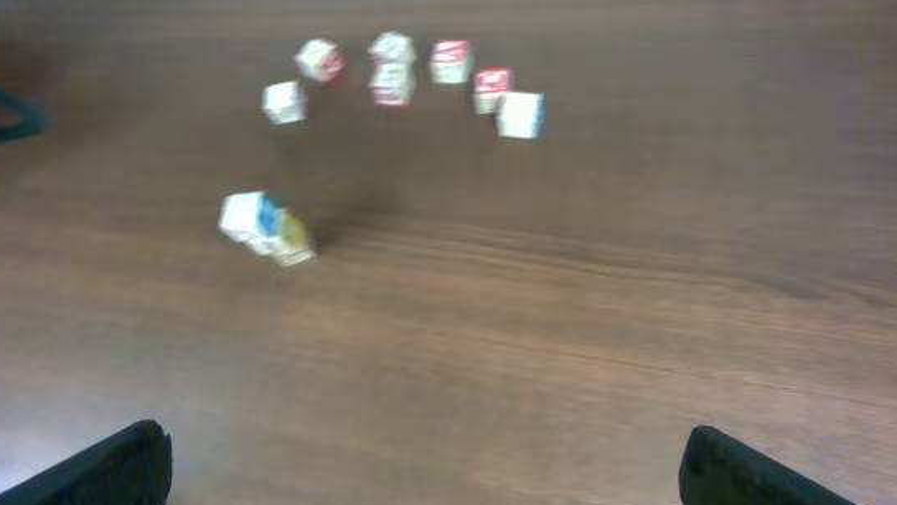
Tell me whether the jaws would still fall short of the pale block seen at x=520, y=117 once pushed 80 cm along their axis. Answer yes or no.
no

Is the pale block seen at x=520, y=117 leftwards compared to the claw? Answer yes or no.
no

